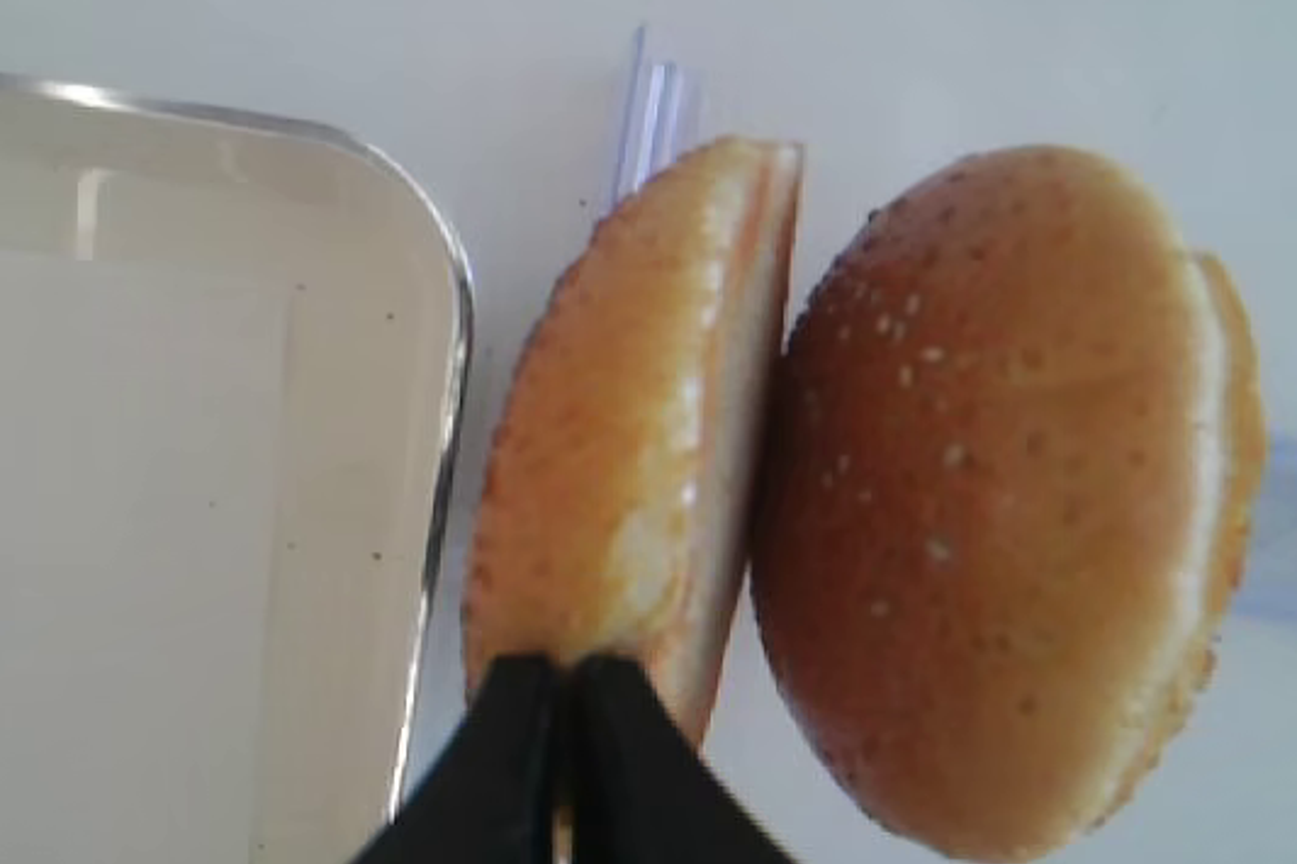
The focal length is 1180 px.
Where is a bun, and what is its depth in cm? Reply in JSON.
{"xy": [1015, 453], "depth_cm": 12.8}
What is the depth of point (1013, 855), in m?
0.138
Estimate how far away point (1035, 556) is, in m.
0.127
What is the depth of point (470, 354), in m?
0.213
